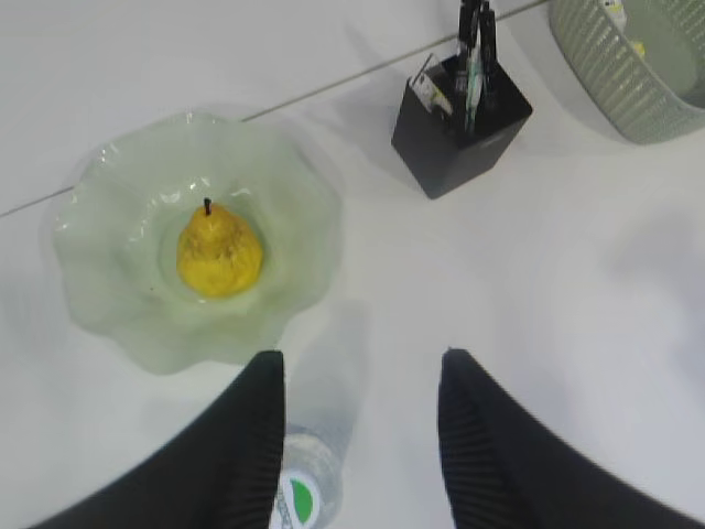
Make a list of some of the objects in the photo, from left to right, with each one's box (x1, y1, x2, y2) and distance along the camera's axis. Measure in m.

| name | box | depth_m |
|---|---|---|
| pale green bowl | [54, 114, 340, 374] | 0.462 |
| yellow pear | [177, 198, 263, 298] | 0.413 |
| black pen holder | [392, 56, 533, 198] | 0.442 |
| black pen | [453, 1, 470, 139] | 0.445 |
| black pen | [480, 2, 498, 110] | 0.411 |
| gray-green basket | [551, 0, 705, 144] | 0.461 |

